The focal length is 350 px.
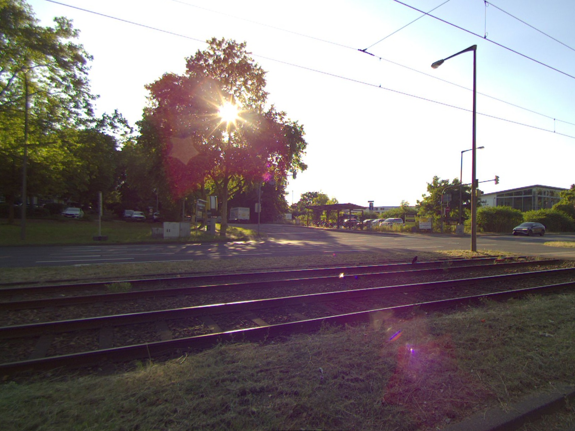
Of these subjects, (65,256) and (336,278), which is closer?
(336,278)

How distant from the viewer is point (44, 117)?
25.2m

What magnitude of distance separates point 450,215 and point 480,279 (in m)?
50.8

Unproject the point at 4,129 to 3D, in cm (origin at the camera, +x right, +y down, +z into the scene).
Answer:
(-1792, -528, 2370)

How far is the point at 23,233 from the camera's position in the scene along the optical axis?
24.6m

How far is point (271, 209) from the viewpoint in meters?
76.2

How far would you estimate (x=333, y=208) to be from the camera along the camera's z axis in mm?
55057

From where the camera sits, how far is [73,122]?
29.3 meters

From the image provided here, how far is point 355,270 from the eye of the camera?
10.1 metres

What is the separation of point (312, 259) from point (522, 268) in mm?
6910

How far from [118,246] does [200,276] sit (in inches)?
485

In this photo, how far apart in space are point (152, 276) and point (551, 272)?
38.3 feet

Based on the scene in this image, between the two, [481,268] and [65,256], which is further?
[65,256]

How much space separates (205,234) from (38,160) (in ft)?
47.0

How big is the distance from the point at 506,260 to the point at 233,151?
3036 cm

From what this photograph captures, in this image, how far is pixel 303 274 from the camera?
10.0 metres

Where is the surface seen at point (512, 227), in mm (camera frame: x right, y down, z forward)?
(28406, 1457, 43007)

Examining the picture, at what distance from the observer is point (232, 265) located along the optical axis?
34.8 feet

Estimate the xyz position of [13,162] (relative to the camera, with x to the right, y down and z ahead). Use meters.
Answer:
(-26.03, -4.82, 35.46)

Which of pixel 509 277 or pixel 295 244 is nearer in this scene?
pixel 509 277

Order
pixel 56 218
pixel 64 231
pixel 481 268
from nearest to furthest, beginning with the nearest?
pixel 481 268 → pixel 64 231 → pixel 56 218

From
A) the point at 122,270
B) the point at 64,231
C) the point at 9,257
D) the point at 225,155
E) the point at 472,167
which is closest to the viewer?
the point at 122,270

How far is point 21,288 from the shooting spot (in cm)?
763
